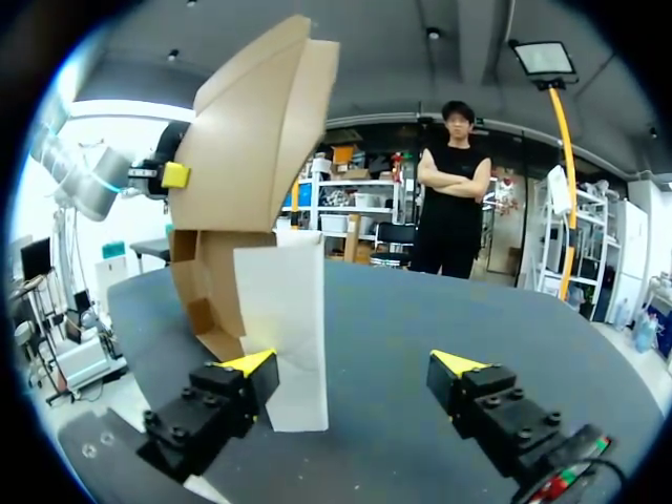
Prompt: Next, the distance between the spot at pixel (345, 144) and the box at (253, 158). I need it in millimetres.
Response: 3904

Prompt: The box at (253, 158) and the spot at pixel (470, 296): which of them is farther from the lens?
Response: spot at pixel (470, 296)

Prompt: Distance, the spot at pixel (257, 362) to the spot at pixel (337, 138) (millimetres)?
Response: 4064

